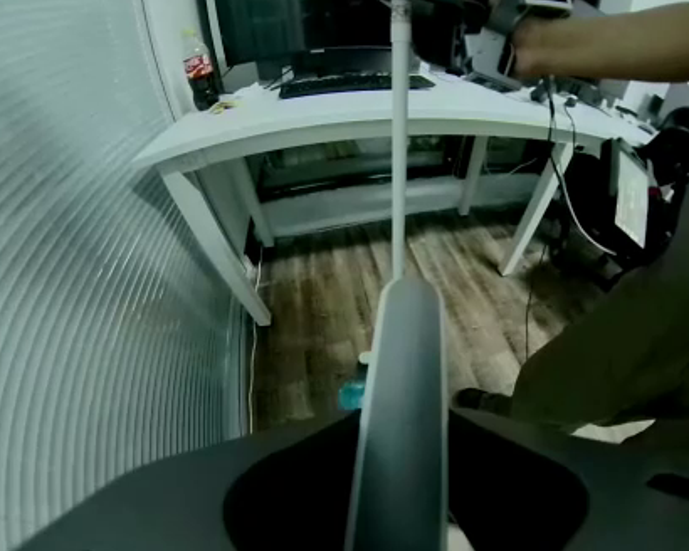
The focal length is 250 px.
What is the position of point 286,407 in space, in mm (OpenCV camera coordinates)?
(-215, 451, 826)

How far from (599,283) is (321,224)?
60.76 inches

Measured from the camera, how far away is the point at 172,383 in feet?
1.88

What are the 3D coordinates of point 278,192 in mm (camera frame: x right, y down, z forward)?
(-424, -519, 1586)

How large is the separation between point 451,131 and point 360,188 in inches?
35.66

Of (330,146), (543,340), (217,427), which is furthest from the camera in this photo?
(330,146)

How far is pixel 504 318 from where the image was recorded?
92.4 cm

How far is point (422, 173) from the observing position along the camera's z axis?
4.910 ft

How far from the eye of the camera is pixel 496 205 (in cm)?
143.7

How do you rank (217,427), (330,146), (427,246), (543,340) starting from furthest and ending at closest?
(330,146)
(427,246)
(543,340)
(217,427)

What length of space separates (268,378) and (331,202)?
95.2 centimetres

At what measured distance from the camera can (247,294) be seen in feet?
2.96

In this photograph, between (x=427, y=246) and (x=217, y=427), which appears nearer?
(x=217, y=427)

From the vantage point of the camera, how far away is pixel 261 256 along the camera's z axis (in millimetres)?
1323

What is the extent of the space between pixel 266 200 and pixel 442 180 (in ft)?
3.49

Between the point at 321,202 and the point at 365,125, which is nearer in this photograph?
the point at 365,125

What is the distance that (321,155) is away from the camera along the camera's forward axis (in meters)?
1.77

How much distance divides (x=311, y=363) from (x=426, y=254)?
744 mm

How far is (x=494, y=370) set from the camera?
0.80 m

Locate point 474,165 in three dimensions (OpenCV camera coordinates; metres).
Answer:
(0.678, -0.614, 1.197)

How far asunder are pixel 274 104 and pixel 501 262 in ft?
3.62

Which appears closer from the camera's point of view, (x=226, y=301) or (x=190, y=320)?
(x=190, y=320)

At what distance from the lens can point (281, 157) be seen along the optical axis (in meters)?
1.72
